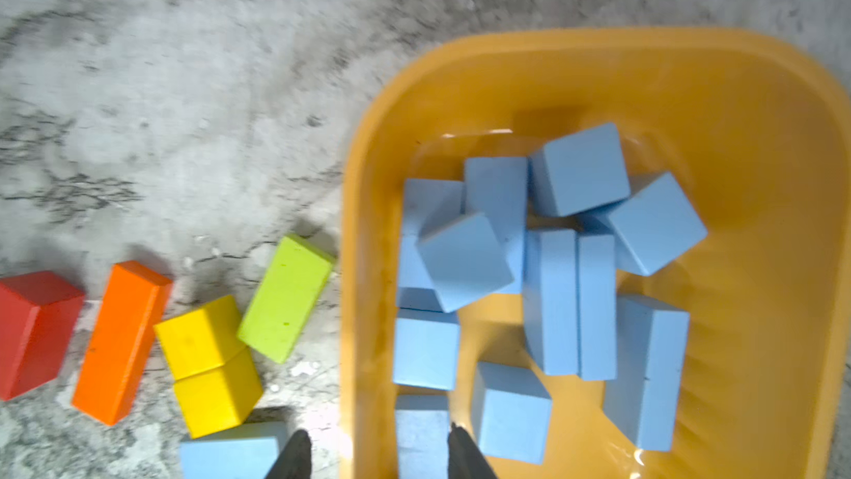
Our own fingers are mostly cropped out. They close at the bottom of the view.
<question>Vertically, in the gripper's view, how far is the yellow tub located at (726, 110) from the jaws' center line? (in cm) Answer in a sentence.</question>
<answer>Jog 7.4 cm up.</answer>
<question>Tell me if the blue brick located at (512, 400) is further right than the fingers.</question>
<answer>Yep</answer>
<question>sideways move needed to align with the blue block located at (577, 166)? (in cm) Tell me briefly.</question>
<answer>Close to 8.1 cm right.</answer>
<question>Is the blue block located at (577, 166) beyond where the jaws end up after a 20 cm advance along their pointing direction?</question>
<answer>Nope</answer>
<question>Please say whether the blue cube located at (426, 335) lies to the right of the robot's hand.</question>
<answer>Yep</answer>
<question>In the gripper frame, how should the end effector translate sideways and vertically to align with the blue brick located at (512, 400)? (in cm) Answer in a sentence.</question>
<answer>Move 6.0 cm right and 4.0 cm down.</answer>
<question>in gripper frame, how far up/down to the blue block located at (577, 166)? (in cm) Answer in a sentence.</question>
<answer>It's 5.3 cm up.</answer>
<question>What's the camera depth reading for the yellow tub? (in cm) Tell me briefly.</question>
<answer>13.0 cm from the camera.</answer>
